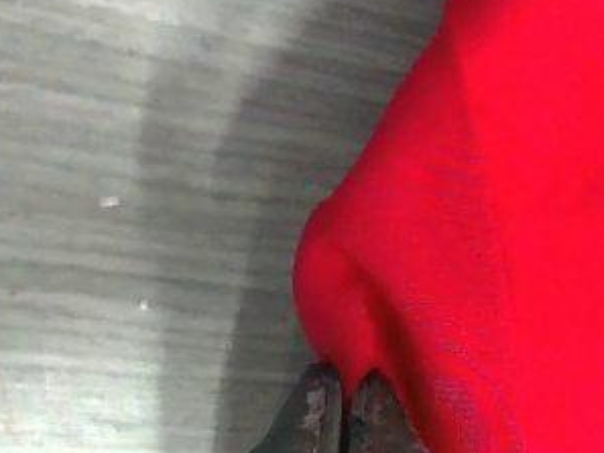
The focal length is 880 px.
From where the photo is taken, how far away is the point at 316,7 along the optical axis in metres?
0.145

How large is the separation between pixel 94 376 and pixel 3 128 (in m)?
0.047

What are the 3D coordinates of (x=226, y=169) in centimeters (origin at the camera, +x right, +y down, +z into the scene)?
(-1.3, -1.0, 15.1)

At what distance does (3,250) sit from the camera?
0.470ft

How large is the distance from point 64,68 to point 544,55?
0.277 feet

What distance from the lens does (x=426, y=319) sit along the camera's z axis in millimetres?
154

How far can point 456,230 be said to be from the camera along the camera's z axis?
0.157m

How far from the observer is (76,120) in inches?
5.49

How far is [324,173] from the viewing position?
0.157 meters

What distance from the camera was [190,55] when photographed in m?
0.142

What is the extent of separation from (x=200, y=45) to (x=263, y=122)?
17mm

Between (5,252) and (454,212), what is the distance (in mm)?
76

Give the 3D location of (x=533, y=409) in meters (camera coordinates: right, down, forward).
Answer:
(0.045, 0.035, 0.169)

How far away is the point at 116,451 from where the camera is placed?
164 mm

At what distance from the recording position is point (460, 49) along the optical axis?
15.3cm

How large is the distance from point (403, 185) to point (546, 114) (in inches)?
1.27

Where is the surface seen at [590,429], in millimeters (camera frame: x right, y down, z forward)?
(58, 40, 176)

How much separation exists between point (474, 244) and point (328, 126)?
0.034m
